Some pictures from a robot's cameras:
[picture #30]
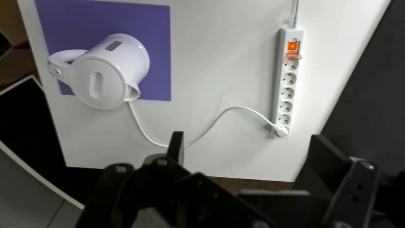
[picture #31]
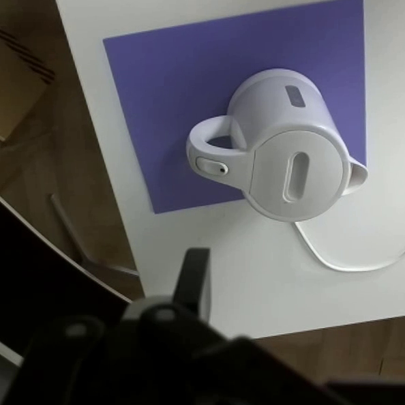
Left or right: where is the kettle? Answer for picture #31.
right
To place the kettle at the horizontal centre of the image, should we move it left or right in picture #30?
right
